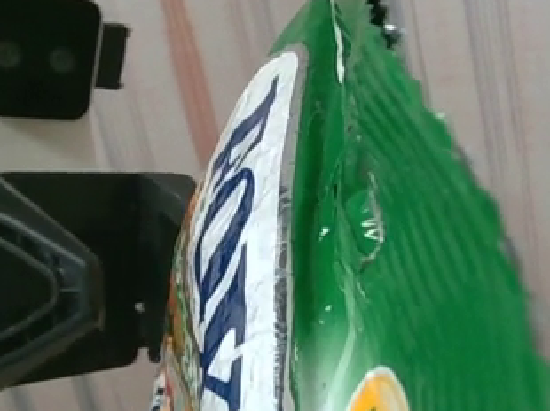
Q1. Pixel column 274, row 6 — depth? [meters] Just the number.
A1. 0.875

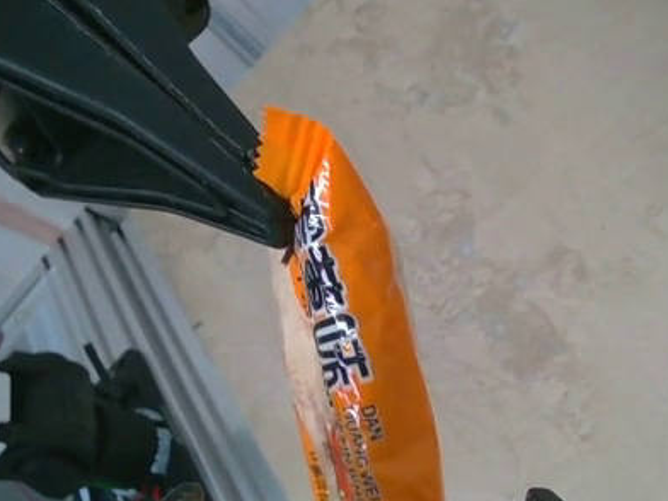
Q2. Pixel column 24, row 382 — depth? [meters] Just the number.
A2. 0.466

